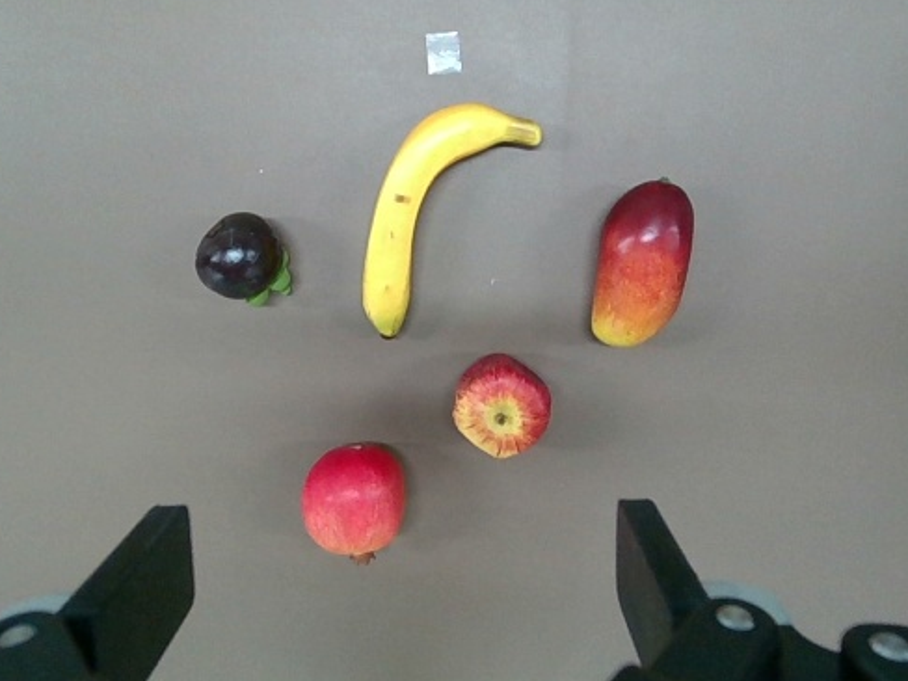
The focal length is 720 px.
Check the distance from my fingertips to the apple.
about 336 millimetres
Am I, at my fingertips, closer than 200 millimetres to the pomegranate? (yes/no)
no
